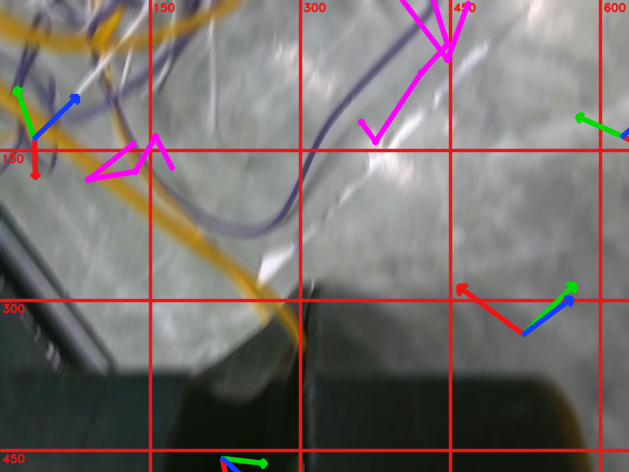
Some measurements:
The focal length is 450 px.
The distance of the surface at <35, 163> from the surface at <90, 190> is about 39 mm.
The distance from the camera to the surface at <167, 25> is 162 mm.
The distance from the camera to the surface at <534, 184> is 117 mm.
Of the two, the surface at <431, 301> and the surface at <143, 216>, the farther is the surface at <143, 216>.
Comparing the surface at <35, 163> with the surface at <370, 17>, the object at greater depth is the surface at <35, 163>.
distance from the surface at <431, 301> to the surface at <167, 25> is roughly 134 mm
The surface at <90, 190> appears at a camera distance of 205 mm.
